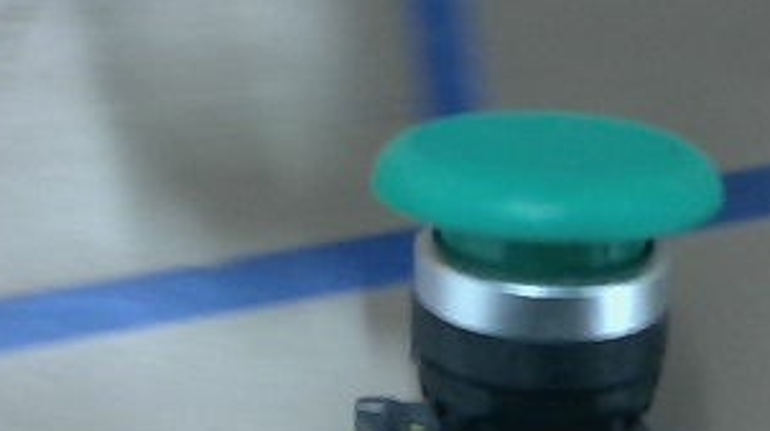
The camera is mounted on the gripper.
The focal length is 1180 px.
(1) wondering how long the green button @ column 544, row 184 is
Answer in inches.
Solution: 1.5
